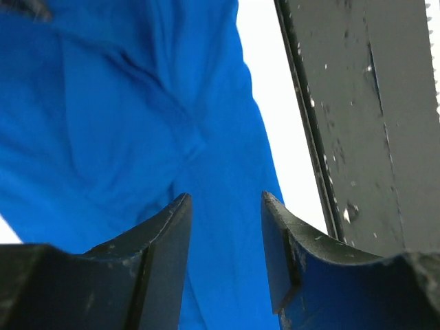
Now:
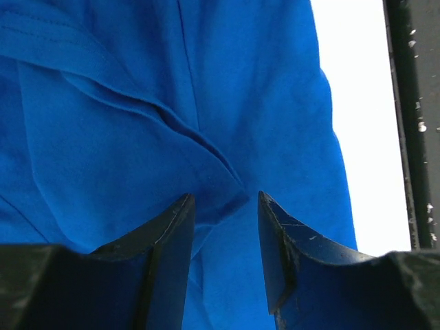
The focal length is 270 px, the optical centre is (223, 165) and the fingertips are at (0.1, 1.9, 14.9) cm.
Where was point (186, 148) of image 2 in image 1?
[168, 107]
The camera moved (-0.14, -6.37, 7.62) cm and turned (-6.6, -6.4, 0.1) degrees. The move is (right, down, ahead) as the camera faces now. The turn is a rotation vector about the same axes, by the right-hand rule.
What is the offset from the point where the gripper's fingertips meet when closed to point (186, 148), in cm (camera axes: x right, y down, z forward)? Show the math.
In image 1: (168, 107)
Lens distortion: small
Corrected for the turn = (168, 107) rotated by (6.6, 6.4, -0.1) degrees = (197, 75)
Parallax in y = 75 - 148 = -73 px
Pixels from centre = 75 - 165 = -90 px
Depth = (focal length × move down - pixels from centre × move ahead) / parallax = (270 × (-6.37) - (-90) × 7.62) / (-73) = (-1719.9 - (-685.8)) / (-73) = -1034.1 / (-73) = 14.2 cm
Right of the camera = (x - centre x) × depth / focal length = (186 - 223) × 14.2 / 270 = -1.9 cm
Down from the camera = (y - centre y) × depth / focal length = (148 - 165) × 14.2 / 270 = -0.9 cm
From the fingertips = (right, down, depth) - fingertips = (-1.9, -0.9, 14.2) - (0.1, 1.9, 14.9) = (-2.0, -2.8, -0.7) cm
Between the fingers? no
